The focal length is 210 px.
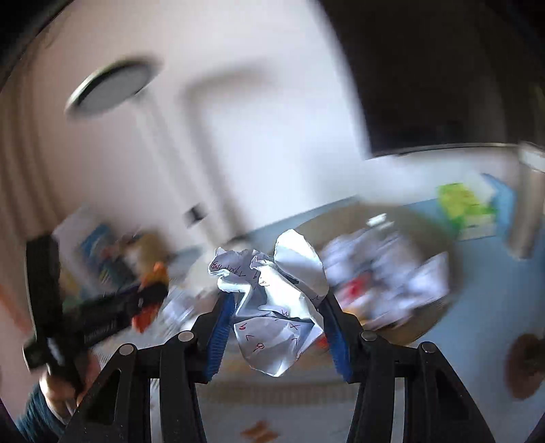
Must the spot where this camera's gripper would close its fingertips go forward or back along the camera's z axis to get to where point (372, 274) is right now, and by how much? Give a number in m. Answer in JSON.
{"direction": "forward", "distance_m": 0.084}

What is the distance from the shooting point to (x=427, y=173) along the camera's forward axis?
376 millimetres

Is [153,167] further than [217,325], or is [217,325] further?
[153,167]

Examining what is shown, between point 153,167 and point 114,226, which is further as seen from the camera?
point 114,226

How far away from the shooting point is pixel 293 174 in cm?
43.7

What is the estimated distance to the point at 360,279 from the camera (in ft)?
0.69

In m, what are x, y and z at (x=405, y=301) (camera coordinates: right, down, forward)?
(0.137, 0.064, 0.180)

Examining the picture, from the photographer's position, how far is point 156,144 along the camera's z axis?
1.376ft

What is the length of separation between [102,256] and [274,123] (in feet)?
2.07

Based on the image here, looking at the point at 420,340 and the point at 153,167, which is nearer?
the point at 420,340

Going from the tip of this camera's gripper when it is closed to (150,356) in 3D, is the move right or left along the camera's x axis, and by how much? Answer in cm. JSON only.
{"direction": "left", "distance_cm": 5.1}

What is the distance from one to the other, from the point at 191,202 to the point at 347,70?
38.7 centimetres

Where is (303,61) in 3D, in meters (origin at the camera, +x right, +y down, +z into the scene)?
(0.058, -0.345, 0.297)

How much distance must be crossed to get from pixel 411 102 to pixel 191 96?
42.9cm

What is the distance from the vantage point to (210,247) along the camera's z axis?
45.5 cm

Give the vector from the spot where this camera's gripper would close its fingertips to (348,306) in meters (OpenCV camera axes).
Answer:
(0.075, 0.031, 0.065)

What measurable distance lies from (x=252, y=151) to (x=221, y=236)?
205 millimetres

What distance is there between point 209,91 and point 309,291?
1.447 feet

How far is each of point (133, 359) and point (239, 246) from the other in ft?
1.41

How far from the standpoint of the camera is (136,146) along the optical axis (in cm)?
42.1

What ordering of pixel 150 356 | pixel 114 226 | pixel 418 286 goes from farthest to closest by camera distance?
pixel 114 226 → pixel 418 286 → pixel 150 356

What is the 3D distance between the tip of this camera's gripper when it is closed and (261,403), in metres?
0.13

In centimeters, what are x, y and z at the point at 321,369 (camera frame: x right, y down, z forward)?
(4.7, 12.9, 17.7)

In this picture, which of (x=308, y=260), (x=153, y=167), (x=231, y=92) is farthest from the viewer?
(x=153, y=167)

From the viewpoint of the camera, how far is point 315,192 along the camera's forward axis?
0.45 m

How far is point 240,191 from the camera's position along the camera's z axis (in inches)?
18.63

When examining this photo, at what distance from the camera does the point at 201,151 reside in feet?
1.40
